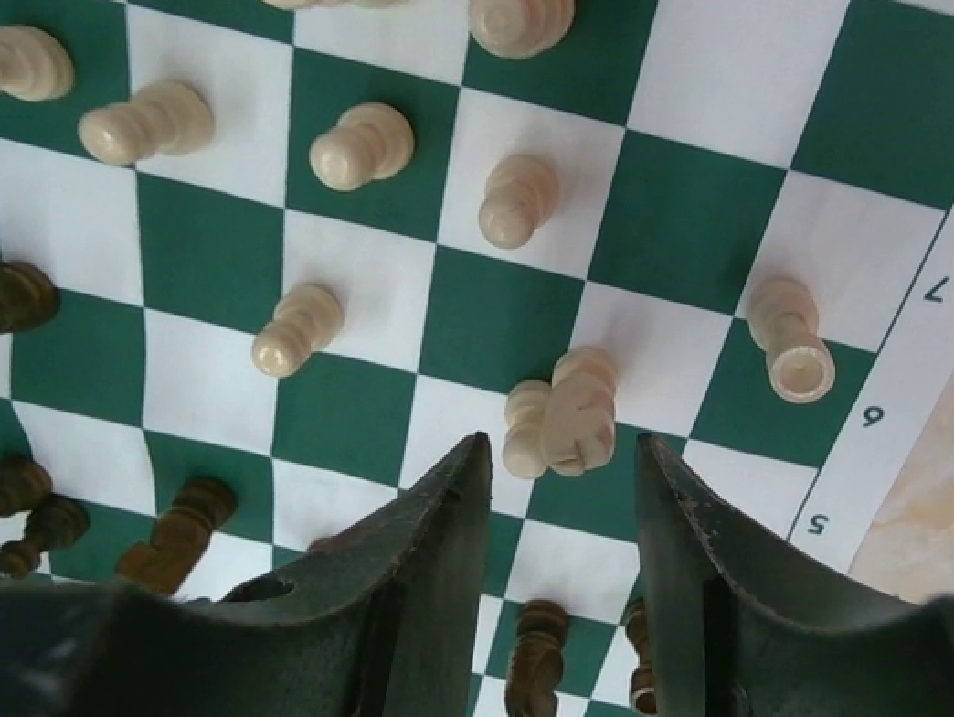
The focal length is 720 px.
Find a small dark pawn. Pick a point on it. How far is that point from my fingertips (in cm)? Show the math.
Where the fingertips would meet: pixel (563, 449), depth ~ 14.9 cm
Small dark pawn: pixel (26, 295), depth ~ 17.9 cm
Ahead = object depth - fingertip depth = 17.9 - 14.9 = 3.0 cm
Right of the fingertips ~ -13.7 cm
Down from the fingertips ~ -3.4 cm
Straight-line distance = sqrt(ahead**2 + right**2 + down**2) = sqrt(3.0**2 + (-13.7)**2 + (-3.4)**2) = 14.4 cm
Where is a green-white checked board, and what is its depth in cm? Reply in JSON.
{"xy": [834, 97], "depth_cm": 15.1}
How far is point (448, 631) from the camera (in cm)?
9.3
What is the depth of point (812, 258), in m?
0.167
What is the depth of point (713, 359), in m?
0.181
